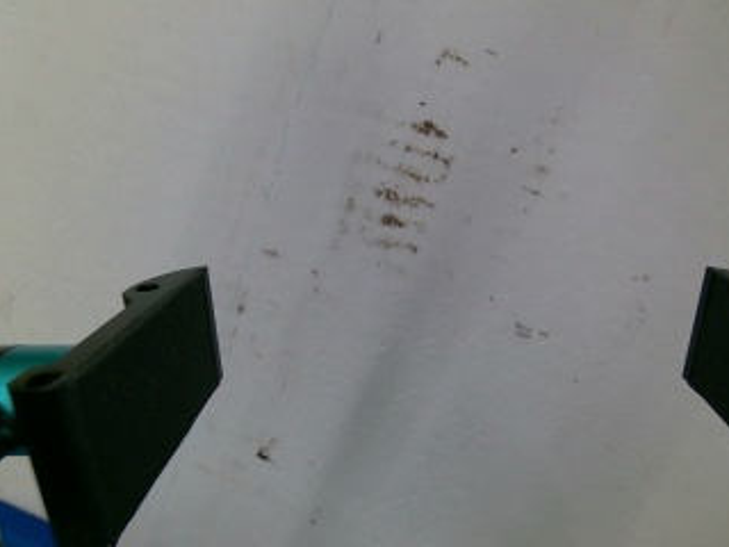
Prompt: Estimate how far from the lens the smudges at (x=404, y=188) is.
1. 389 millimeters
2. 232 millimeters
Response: 2

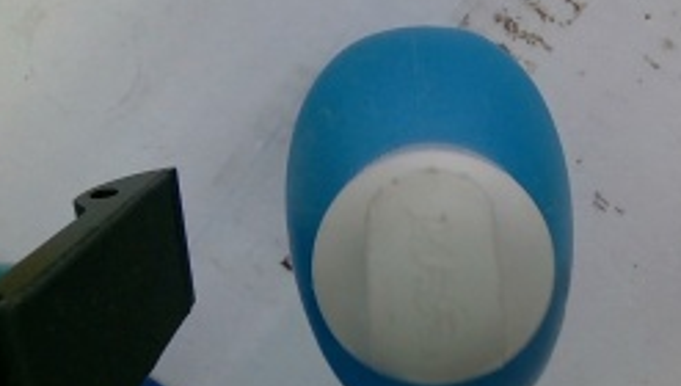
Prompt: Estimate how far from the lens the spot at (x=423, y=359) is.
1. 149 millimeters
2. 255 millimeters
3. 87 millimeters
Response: 3

